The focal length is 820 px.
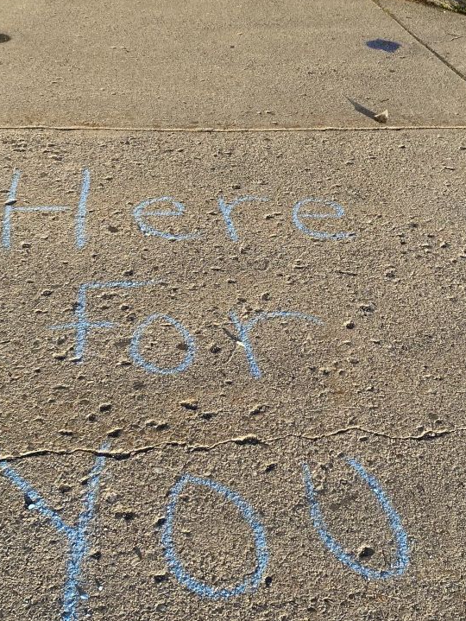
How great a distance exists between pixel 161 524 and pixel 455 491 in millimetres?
785

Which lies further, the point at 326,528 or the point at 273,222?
the point at 273,222

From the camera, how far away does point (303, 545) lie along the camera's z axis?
6.65ft

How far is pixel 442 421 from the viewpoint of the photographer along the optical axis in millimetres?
2421

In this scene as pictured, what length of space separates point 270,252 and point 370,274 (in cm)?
38

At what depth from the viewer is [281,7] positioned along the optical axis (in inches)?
227

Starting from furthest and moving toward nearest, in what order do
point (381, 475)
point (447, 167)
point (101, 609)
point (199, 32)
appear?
1. point (199, 32)
2. point (447, 167)
3. point (381, 475)
4. point (101, 609)

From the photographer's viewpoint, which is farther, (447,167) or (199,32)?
(199,32)

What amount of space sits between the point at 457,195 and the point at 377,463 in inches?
68.0

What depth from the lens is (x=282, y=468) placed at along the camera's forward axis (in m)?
2.22

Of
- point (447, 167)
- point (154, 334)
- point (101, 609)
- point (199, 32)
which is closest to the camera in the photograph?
point (101, 609)

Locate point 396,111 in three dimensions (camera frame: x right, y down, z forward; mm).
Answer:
(873, -1059, 4316)

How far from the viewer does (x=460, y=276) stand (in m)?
3.07

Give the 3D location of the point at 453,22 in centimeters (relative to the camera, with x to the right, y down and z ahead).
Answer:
(161, -209, 585)

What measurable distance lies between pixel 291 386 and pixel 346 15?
13.2ft

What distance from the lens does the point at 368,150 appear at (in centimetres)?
389

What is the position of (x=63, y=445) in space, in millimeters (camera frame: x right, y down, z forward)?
(-455, 360, 2235)

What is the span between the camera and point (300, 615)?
6.17 ft

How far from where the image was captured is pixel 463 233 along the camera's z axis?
3332 millimetres

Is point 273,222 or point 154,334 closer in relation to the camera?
point 154,334

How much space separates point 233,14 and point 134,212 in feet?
9.29

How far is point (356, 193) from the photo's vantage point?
11.6 ft

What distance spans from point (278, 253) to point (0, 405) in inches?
48.3
